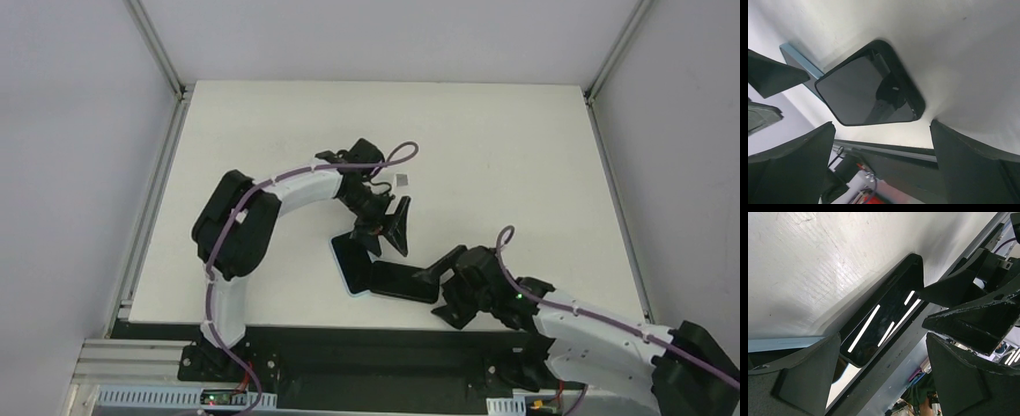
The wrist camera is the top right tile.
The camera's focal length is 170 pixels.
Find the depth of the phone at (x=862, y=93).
About 0.176 m
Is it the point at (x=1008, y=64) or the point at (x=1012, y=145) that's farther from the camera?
The point at (x=1012, y=145)
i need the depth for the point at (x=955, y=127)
About 0.141 m
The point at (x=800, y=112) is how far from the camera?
About 0.751 m
